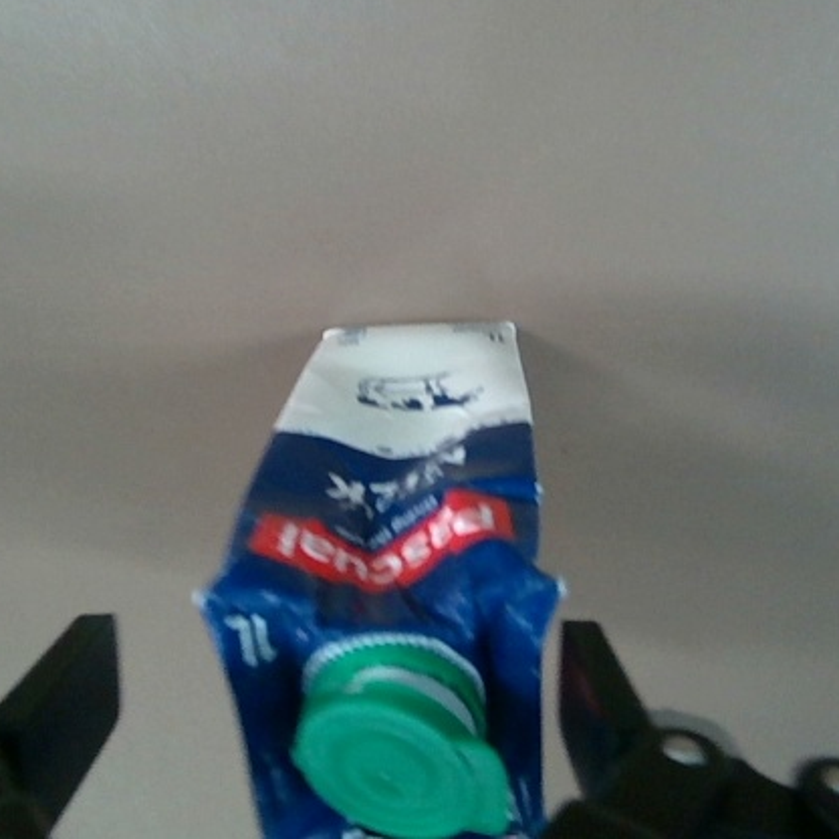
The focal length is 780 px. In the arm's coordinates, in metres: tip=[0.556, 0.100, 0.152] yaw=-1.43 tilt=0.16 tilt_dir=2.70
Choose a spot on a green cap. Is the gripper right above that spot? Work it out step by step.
Green cap: at (394, 761)
Where the gripper would land: (346, 642)
Gap right in the image ≈ 0.015 m
Gap up in the image ≈ 0.010 m, after correcting for the viewing angle (in raw pixels, the point is below the landing spot)
Image right, in the arm's axes = (cos(yaw), sin(yaw)) = (cos(-1.43), sin(-1.43)) = (0.140, -0.990)
Image up, in the arm's axes = (-sin(yaw), cos(yaw)) = (0.990, 0.140)
Move = gap right · image right + gap up · image up = 0.015 · (0.140, -0.990) + 0.010 · (0.990, 0.140) = (0.012, -0.013) m
Goal = tip + move = (0.556, 0.100) + (0.012, -0.013) = (0.568, 0.087) m
Length of the move = √(0.012² + (-0.013)²) = 0.018 m
Lined up (within 0.02 m)? 0.018 < 0.02, so yes
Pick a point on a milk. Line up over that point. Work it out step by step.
Milk: at (394, 557)
Where the gripper would land: (346, 642)
Gap right in the image ≈ 0.012 m
Gap up in the image ≈ 0.027 m
Image right, in the arm's axes = (cos(yaw), sin(yaw)) = (cos(-1.43), sin(-1.43)) = (0.140, -0.990)
Image up, in the arm's axes = (-sin(yaw), cos(yaw)) = (0.990, 0.140)
Move = gap right · image right + gap up · image up = 0.012 · (0.140, -0.990) + 0.027 · (0.990, 0.140) = (0.028, -0.008) m
Goal = tip + move = (0.556, 0.100) + (0.028, -0.008) = (0.584, 0.092) m
Length of the move = √(0.028² + (-0.008)²) = 0.029 m
Lined up to begin with (within 0.02 m)? 0.029 ≥ 0.02, so no
